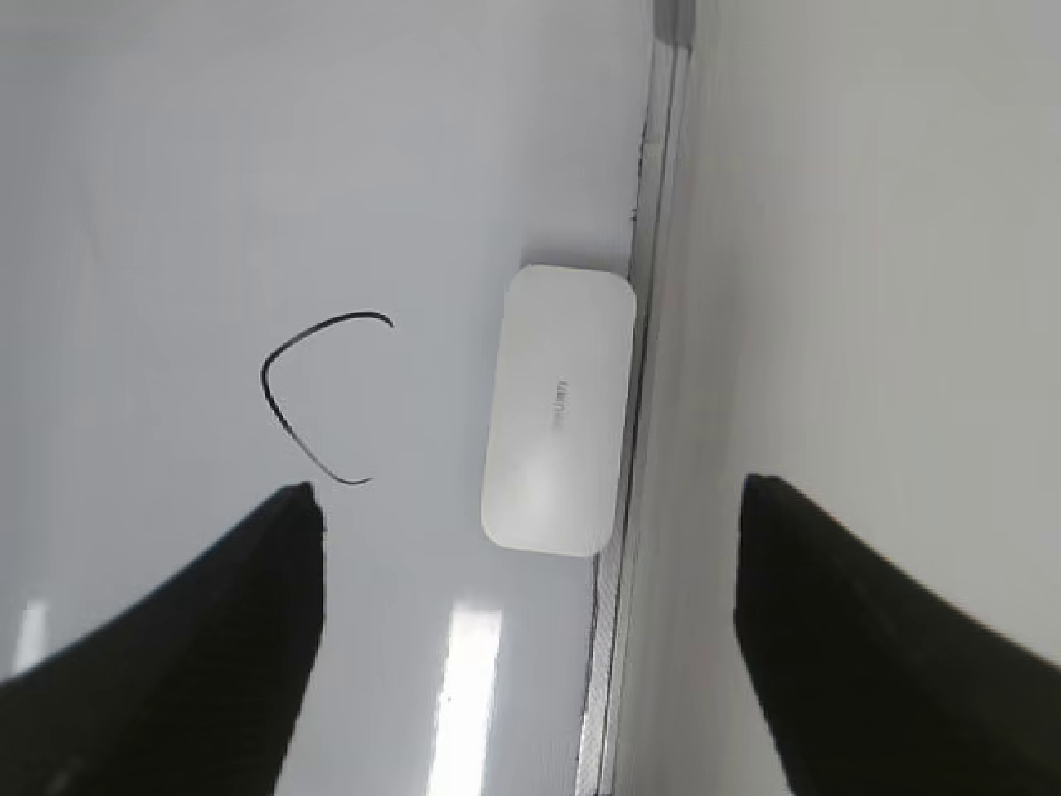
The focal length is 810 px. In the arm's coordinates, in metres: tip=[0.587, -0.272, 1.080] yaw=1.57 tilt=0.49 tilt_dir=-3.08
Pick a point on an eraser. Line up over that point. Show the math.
Eraser: pixel (559, 412)
Spot straight below the gripper: (533, 456)
Error right in the picture ≈ 0.013 m
Error up in the picture ≈ 0.022 m
Picture right, in the arm's axes = (cos(yaw), sin(yaw)) = (cos(1.57), sin(1.57)) = (0.001, 1.000)
Picture up, in the arm's axes = (-sin(yaw), cos(yaw)) = (-1.000, 0.001)
Move = error right × picture right + error up × picture up = 0.013 × (0.001, 1.000) + 0.022 × (-1.000, 0.001) = (-0.022, 0.013) m
Goal = tip + move = (0.587, -0.272) + (-0.022, 0.013) = (0.565, -0.259) m
Distance to move = √((-0.022)² + 0.013²) = 0.026 m
Already lined up (within 0.02 m)? 0.026 ≥ 0.02, so no
